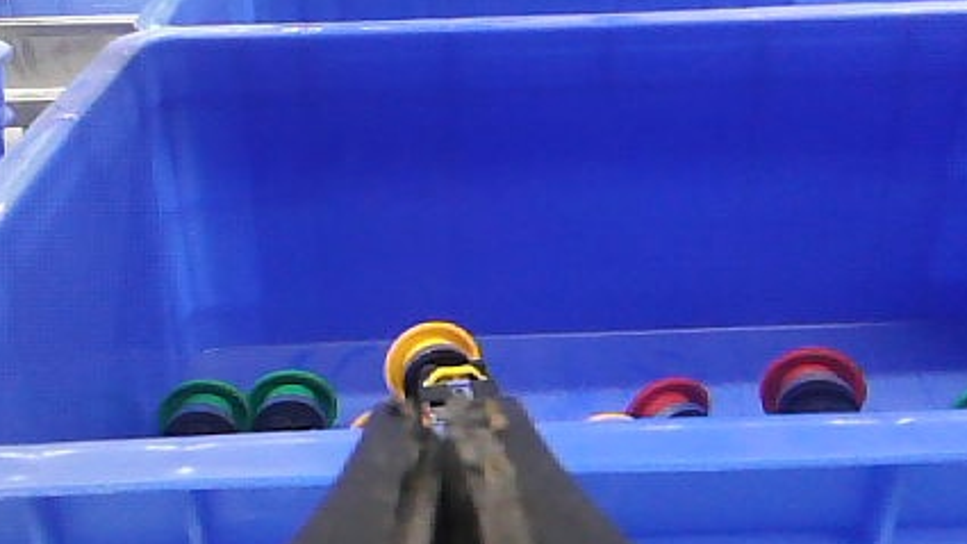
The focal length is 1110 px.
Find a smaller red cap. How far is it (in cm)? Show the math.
Pixel: (672, 397)
Endpoints: (635, 397), (708, 397)
Size in pixels = 708 - 635 = 73 px
Physical size: about 3.0 cm
Depth = focal length * physical size / size in pixels = 1110 * 3.0 / 73 = 45.6 cm
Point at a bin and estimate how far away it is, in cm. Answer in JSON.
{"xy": [7, 460], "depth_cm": 20.9}
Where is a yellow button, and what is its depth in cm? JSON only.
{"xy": [433, 353], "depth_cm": 43.3}
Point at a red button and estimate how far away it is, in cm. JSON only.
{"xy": [813, 383], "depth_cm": 41.4}
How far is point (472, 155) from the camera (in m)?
0.515
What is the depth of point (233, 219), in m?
0.523
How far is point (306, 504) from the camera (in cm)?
21.1
